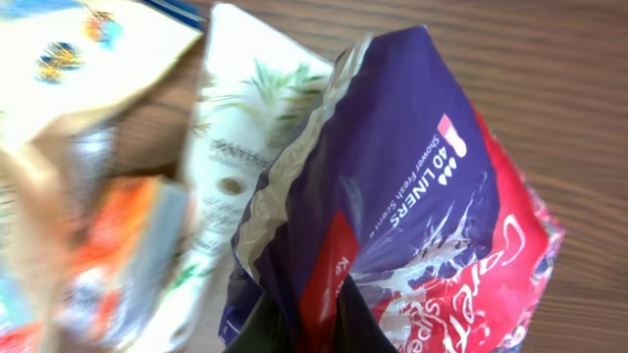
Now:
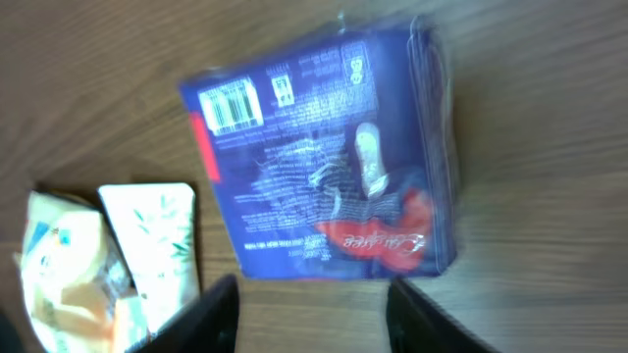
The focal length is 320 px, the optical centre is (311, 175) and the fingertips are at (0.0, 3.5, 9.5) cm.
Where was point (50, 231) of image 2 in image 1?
[87, 12]
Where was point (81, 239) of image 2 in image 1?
[140, 53]
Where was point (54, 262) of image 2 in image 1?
[83, 63]
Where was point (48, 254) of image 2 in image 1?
[76, 46]
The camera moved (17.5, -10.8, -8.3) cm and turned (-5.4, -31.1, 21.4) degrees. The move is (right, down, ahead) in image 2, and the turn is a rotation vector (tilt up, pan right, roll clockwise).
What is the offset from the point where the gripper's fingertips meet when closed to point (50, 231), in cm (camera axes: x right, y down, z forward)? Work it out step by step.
Same point in image 1: (87, 12)
Lens distortion: small
Without the rotation = (87, 12) rotated by (5.4, 31.1, -21.4) degrees = (244, 62)
Shift in x = 244 − 50 = 194 px
Pixels from centre = 244 − 311 = -67 px
Depth = (focal length × move right − pixels from centre × move ahead) ÷ shift = (320 × 17.5 − (-67) × (-8.3)) ÷ 194 = (5600 − 556.1) ÷ 194 = 5043.9 ÷ 194 = 26.0 cm
Right of the camera ≈ -21.5 cm
Down from the camera ≈ 4.7 cm
From the fingertips = (right, down, depth) − fingertips = (-21.5, 4.7, 26.0) − (0.0, 3.5, 9.5) = (-21.5, 1.2, 16.5) cm
Between the fingers? no
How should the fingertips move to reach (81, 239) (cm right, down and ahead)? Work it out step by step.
Same point in image 1: (140, 53)
Lens distortion: small
Without the rotation = (140, 53) rotated by (5.4, 31.1, -21.4) degrees = (289, 72)
Shift in x = 289 − 81 = 208 px
Pixels from centre = 289 − 311 = -22 px
Depth = (focal length × move right − pixels from centre × move ahead) ÷ shift = (320 × 17.5 − (-22) × (-8.3)) ÷ 208 = (5600 − 182.6) ÷ 208 = 5417.4 ÷ 208 = 26.0 cm
Right of the camera ≈ -18.9 cm
Down from the camera ≈ 5.3 cm
From the fingertips = (right, down, depth) − fingertips = (-18.9, 5.3, 26.0) − (0.0, 3.5, 9.5) = (-18.9, 1.8, 16.5) cm
Between the fingers? no
